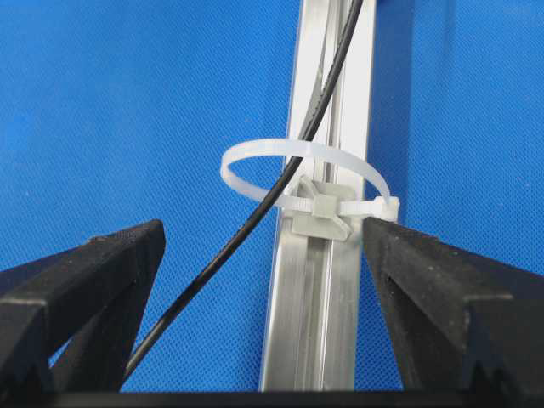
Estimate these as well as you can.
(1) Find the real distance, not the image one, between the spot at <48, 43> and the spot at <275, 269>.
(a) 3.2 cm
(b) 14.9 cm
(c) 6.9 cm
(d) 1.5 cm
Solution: (b) 14.9 cm
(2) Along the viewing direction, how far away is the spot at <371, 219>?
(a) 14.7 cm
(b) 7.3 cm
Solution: (a) 14.7 cm
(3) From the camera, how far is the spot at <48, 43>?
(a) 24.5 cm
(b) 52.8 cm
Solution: (a) 24.5 cm
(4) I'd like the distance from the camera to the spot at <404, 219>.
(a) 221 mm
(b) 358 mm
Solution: (a) 221 mm
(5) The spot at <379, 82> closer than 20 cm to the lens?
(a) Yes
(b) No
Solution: (b) No
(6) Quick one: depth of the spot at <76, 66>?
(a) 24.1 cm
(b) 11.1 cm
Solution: (a) 24.1 cm
